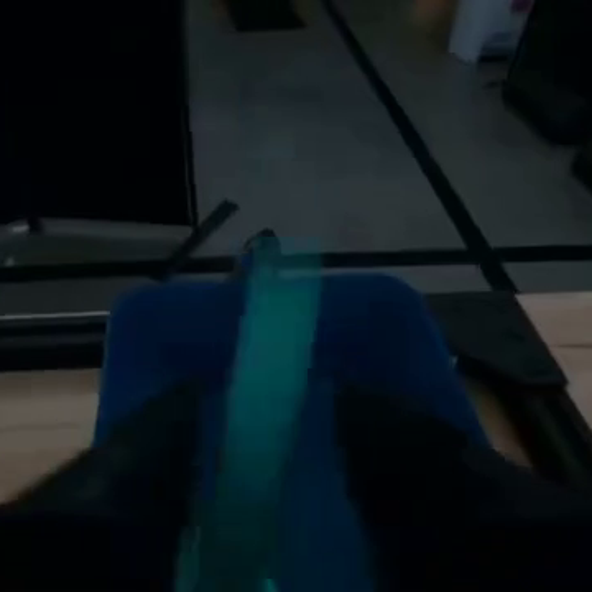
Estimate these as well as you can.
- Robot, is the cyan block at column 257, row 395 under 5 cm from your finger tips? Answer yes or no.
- Yes
